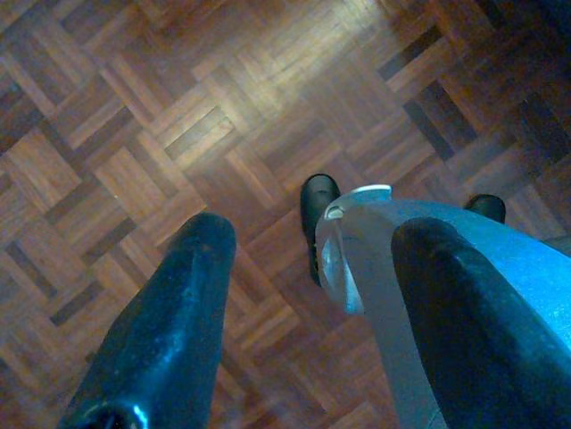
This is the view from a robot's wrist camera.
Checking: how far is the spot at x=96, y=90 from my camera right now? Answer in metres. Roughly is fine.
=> It's about 0.63 m away.
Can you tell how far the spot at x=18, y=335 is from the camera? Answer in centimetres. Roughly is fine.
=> Depth: 67 cm.
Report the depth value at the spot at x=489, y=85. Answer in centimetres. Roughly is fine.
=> About 62 cm from the camera.
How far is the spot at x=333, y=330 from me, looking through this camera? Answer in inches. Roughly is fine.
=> 26 in or so.
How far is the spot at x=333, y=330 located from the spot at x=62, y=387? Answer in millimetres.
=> Just about 528 mm.
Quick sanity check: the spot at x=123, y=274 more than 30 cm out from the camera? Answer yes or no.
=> yes
